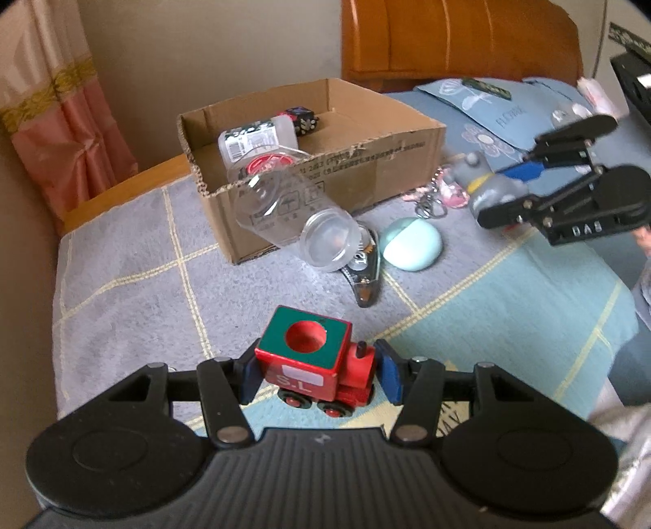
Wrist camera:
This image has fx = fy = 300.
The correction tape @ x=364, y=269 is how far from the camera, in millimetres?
~245 millimetres
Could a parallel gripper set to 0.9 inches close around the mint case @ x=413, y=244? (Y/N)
N
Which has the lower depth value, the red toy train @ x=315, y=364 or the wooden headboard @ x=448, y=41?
the red toy train
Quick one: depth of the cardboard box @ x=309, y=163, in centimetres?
~22.4 centimetres
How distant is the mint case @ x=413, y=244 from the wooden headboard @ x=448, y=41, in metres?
~0.959 metres
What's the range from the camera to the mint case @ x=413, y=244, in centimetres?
~24.6 centimetres
